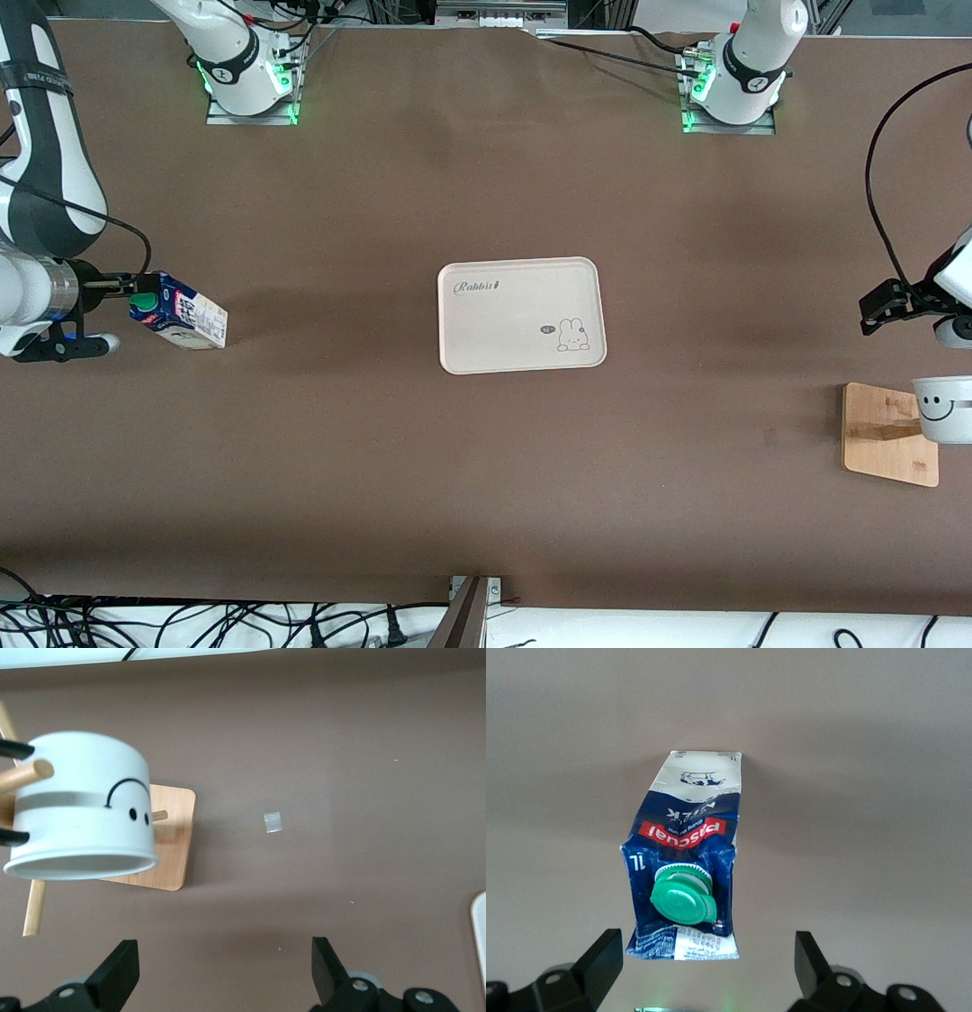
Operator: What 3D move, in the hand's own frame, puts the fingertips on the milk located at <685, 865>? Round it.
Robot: You'd move 1 cm to the left, 4 cm up and 1 cm back.
